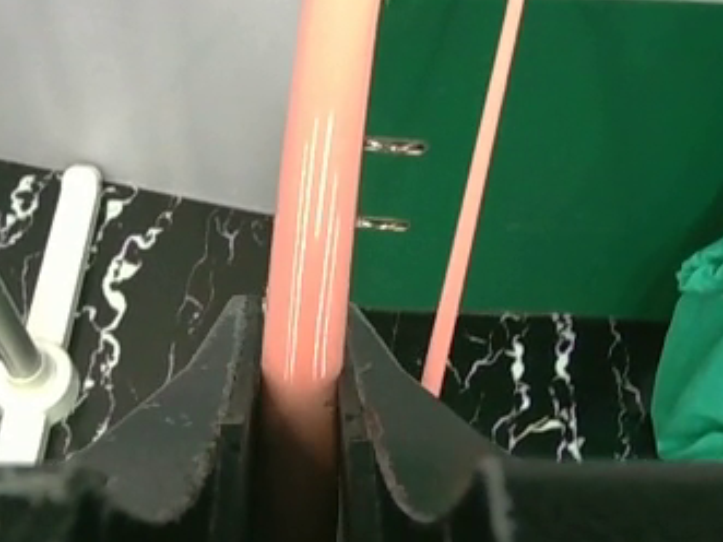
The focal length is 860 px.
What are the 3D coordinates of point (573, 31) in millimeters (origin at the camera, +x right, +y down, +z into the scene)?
(104, -118, 420)

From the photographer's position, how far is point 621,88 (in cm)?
45.5

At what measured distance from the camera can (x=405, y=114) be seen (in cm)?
47.3

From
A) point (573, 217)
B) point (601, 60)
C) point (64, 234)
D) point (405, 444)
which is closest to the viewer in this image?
point (405, 444)

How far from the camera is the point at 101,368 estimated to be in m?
0.622

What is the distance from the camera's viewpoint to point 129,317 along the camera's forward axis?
645mm

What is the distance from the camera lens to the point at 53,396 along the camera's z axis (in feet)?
1.896

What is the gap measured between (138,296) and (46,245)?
0.091m

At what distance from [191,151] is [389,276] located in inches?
7.19

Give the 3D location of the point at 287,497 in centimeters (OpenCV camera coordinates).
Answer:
(-0.9, 2.6, 10.3)

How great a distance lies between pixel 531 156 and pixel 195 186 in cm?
30.4

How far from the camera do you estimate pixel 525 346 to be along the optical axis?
660 mm

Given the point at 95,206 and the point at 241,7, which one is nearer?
the point at 241,7

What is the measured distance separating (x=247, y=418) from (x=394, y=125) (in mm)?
400

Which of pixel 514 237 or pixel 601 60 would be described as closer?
pixel 601 60

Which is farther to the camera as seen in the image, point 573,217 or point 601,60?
point 573,217

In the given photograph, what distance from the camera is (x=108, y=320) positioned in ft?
2.107

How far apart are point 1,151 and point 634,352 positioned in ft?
1.764

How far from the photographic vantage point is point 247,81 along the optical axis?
1.889 ft

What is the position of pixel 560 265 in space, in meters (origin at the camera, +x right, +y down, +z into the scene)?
(0.138, -0.005, 0.612)

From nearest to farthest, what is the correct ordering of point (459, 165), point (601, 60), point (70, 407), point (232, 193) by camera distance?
1. point (601, 60)
2. point (459, 165)
3. point (70, 407)
4. point (232, 193)

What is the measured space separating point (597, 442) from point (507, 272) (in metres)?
0.135

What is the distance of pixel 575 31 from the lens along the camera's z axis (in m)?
0.420
